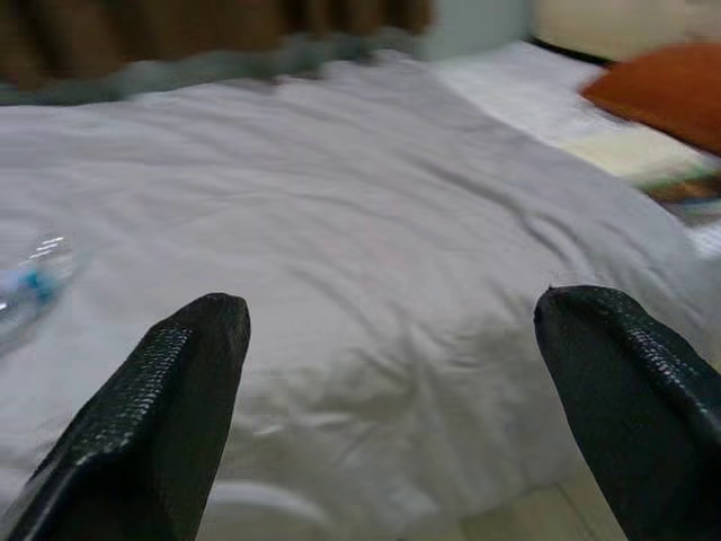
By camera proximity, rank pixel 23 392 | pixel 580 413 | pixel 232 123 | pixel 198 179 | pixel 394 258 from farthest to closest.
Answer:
pixel 232 123, pixel 198 179, pixel 394 258, pixel 23 392, pixel 580 413

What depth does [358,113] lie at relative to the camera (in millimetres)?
942

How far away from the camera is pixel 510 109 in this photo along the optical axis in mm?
975

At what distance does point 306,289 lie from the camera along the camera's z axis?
0.52 meters

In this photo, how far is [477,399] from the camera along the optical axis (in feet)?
1.60

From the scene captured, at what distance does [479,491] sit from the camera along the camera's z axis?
55.2 cm

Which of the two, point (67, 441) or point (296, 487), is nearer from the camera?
point (67, 441)

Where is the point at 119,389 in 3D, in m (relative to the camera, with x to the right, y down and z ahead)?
(-0.034, 0.017, 0.063)

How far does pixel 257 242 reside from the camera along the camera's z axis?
0.61 metres

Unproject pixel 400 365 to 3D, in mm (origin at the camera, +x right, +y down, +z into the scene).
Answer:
(37, 98, 460)

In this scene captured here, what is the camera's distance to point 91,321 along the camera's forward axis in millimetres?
502

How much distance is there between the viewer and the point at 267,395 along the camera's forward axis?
17.27 inches

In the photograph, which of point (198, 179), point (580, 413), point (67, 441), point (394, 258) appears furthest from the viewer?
point (198, 179)

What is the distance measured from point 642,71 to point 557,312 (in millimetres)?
982

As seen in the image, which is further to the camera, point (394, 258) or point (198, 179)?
point (198, 179)

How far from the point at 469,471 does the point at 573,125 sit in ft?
2.29

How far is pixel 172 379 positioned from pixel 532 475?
1.985 feet

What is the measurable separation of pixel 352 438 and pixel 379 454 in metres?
0.04

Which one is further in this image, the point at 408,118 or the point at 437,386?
the point at 408,118

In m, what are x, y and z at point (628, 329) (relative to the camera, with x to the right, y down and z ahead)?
(0.043, 0.010, 0.073)

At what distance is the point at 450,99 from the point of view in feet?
3.21

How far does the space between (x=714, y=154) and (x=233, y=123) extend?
0.89 m

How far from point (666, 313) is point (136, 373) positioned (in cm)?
62.6
